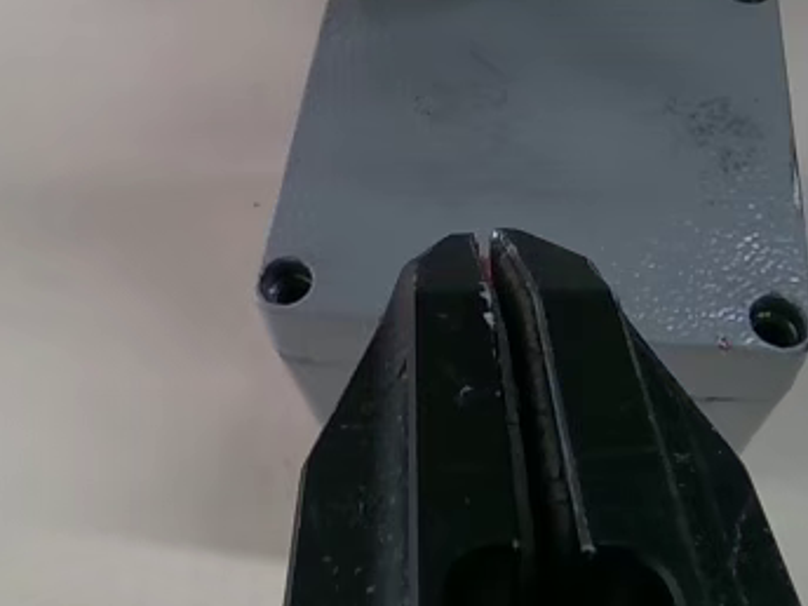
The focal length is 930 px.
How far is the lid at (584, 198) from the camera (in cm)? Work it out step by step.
Physical span: about 7.3 cm
Opposite edges: (285, 178), (805, 213)
Apparent span = sqrt((805 - 285)^2 + (213 - 178)^2) = 521 px
Distance from the camera = focal length * physical span / apparent span = 930 * 7.3 / 521 = 13.0 cm
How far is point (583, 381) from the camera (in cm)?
6.8
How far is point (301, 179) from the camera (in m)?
0.133
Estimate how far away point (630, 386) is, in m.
0.068
